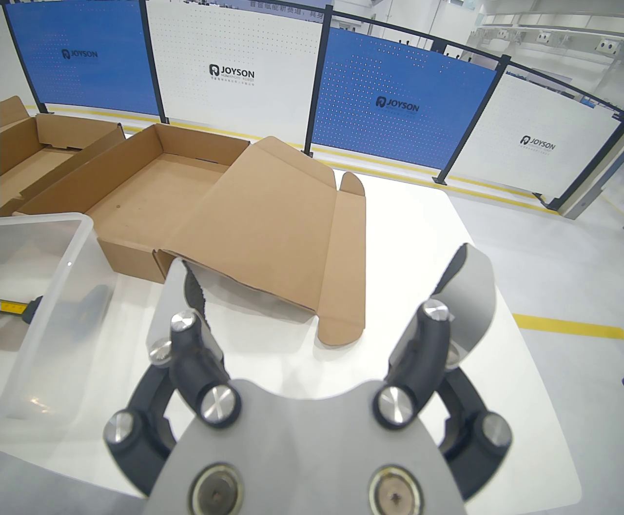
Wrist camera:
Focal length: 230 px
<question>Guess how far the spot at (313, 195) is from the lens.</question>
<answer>From where the picture was taken, the spot at (313, 195) is about 45.9cm away.</answer>
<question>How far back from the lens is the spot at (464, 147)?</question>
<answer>From the viewpoint of this photo, the spot at (464, 147) is 221.7cm away.</answer>
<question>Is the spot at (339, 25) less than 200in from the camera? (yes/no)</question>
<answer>Yes</answer>
